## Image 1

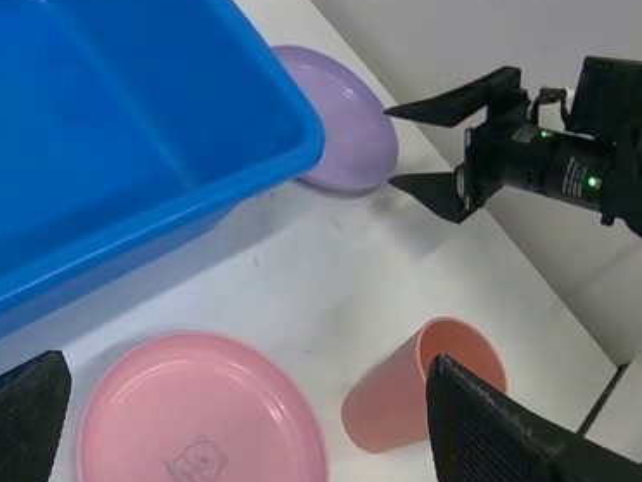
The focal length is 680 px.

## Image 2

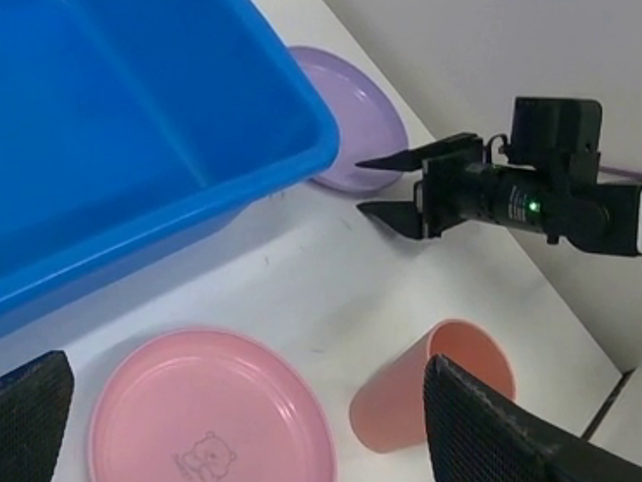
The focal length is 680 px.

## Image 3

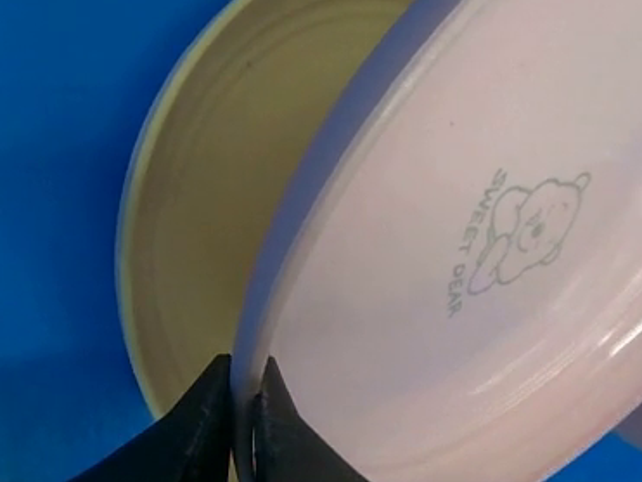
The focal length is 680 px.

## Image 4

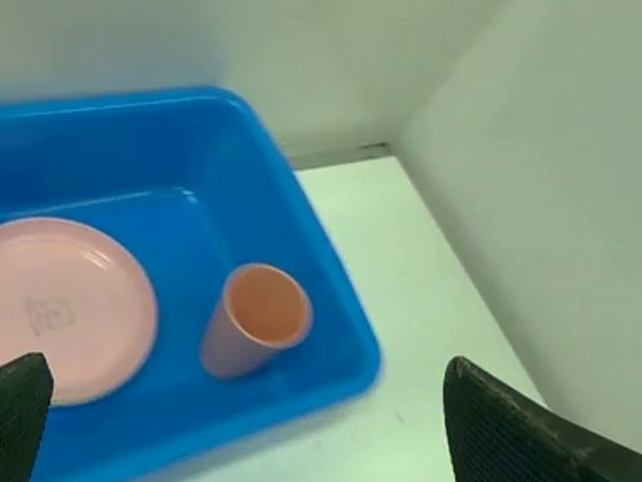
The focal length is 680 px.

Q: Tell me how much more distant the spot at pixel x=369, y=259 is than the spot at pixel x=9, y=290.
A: about 27 cm
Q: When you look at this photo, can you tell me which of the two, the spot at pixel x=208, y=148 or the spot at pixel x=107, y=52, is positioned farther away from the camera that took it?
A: the spot at pixel x=208, y=148
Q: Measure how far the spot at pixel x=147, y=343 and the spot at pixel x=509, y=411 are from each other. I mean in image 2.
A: about 43 cm
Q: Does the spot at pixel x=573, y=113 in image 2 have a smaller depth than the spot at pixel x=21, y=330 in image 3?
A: no
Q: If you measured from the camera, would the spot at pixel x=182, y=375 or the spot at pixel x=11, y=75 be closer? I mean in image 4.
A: the spot at pixel x=11, y=75
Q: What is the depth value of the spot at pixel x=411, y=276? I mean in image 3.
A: about 16 cm
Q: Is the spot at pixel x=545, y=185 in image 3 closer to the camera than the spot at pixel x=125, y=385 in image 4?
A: yes
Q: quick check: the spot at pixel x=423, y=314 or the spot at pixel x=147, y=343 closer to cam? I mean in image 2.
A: the spot at pixel x=147, y=343
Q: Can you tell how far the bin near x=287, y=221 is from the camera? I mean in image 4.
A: about 73 cm
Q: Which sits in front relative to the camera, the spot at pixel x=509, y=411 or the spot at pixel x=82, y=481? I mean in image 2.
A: the spot at pixel x=509, y=411
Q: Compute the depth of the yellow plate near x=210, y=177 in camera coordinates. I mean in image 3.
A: about 21 cm
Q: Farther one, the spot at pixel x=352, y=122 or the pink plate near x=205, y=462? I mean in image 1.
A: the spot at pixel x=352, y=122
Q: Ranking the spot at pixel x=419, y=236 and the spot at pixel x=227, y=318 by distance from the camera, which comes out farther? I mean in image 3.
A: the spot at pixel x=227, y=318
